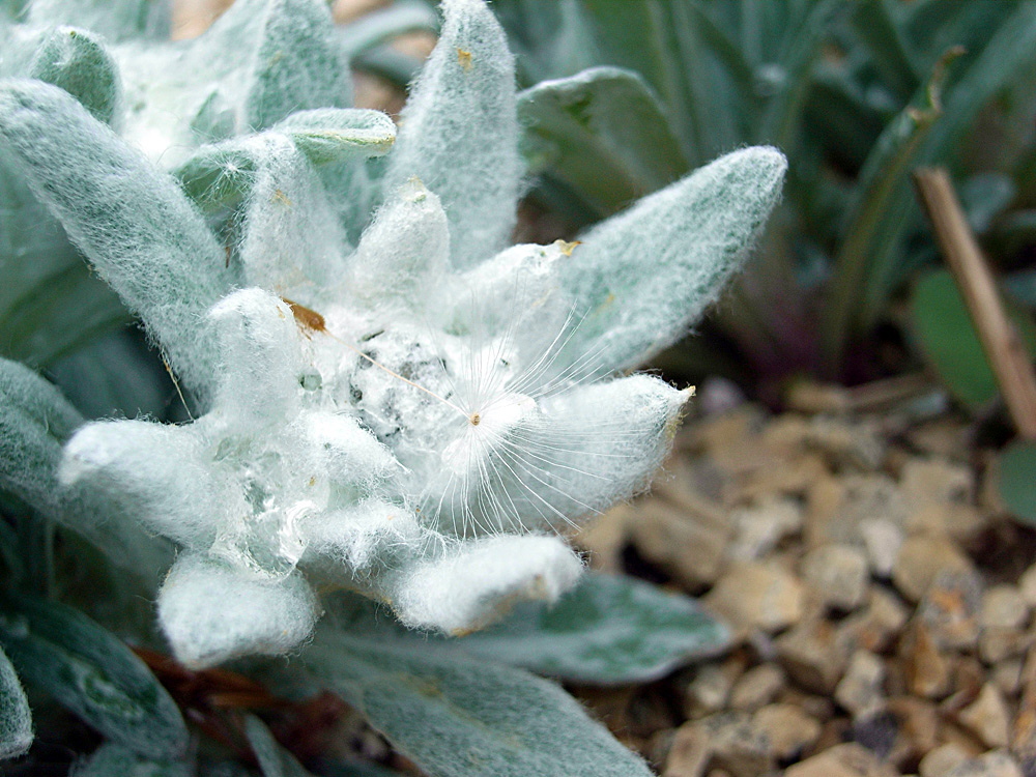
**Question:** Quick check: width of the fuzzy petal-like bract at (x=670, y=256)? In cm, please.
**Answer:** 0.9cm

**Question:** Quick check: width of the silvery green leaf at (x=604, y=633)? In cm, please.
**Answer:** 0.9cm

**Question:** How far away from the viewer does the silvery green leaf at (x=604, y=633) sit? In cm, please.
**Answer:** 10.8cm

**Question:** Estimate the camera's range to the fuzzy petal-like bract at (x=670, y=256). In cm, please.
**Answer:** 9.4cm

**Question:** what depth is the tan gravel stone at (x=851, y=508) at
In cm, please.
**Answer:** 12.0cm

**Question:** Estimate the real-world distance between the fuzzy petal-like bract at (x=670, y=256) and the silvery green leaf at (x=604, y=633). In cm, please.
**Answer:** 3.2cm

